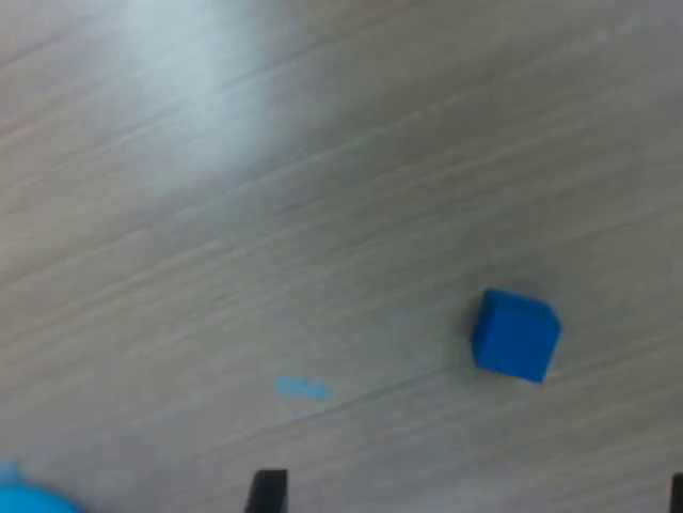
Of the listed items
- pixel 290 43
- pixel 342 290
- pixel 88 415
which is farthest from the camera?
pixel 88 415

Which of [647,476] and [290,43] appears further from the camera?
[647,476]

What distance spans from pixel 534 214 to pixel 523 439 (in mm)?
98

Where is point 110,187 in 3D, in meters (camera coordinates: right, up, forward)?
(-0.097, 0.030, 0.277)

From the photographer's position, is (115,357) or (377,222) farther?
(115,357)

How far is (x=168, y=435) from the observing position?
300 mm

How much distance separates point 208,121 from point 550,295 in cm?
15.6

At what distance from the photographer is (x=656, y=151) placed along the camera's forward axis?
25.1cm

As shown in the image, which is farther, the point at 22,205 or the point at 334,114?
the point at 22,205

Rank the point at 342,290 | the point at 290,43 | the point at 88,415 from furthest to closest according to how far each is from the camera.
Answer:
1. the point at 88,415
2. the point at 342,290
3. the point at 290,43

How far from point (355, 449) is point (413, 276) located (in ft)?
0.274

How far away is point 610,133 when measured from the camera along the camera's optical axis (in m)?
0.251

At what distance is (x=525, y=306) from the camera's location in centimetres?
25.6

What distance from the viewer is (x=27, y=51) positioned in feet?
0.881

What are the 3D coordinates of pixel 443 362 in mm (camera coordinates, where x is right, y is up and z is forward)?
(44, -44, 279)

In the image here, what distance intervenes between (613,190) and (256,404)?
0.174 m

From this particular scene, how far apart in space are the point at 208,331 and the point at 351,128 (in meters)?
0.108

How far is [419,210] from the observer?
10.45 inches

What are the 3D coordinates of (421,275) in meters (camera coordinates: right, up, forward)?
(0.034, -0.007, 0.271)

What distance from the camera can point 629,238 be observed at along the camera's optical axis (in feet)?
0.851

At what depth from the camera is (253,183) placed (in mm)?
270

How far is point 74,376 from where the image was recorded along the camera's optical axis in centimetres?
29.8

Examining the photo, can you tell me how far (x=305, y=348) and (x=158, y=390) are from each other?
0.232ft
